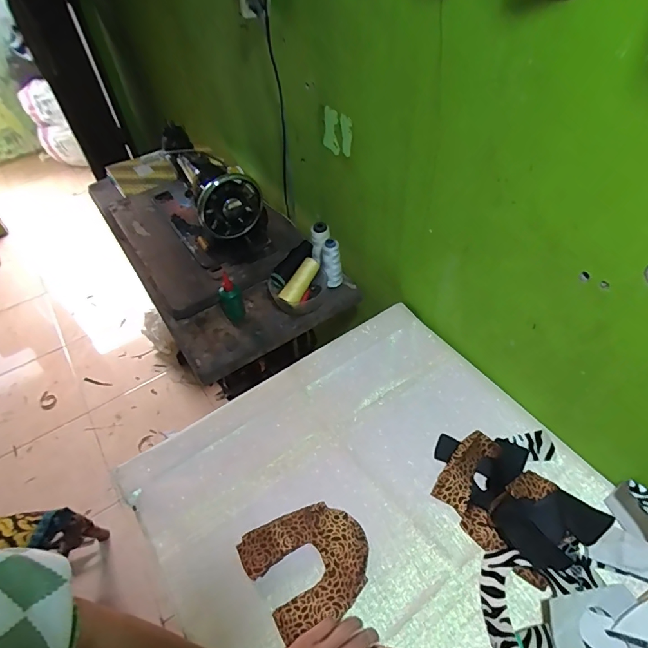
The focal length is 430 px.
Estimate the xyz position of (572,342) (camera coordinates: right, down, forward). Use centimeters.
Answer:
(34.1, 2.5, 59.1)

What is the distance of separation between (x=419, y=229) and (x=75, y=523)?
1.156m

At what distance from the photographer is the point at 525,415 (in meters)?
0.714

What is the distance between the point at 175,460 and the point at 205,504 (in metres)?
0.093

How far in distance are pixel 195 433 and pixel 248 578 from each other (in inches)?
9.57

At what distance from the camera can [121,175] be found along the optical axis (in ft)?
4.246

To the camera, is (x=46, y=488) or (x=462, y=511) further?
(x=46, y=488)

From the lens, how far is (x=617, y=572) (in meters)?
0.566

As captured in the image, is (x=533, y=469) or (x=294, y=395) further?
(x=294, y=395)

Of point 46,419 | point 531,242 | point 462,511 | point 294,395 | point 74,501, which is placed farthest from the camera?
point 46,419

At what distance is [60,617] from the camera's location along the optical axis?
299 mm

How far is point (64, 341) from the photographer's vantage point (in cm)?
198.6

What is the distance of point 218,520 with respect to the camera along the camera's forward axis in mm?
645

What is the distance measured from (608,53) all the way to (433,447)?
54.8 centimetres

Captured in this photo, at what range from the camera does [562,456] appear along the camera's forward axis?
2.217ft

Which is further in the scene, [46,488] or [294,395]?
[46,488]

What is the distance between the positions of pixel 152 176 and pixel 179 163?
0.284 m

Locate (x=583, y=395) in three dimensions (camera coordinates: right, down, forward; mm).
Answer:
(375, 104, 621)

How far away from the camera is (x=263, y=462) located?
70.2cm

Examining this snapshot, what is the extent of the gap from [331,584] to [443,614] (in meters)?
0.148

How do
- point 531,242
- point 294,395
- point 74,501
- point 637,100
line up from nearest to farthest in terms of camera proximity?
point 637,100
point 531,242
point 294,395
point 74,501

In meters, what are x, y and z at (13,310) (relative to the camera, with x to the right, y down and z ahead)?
(-1.428, -0.061, 1.979)

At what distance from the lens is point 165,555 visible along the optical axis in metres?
0.626
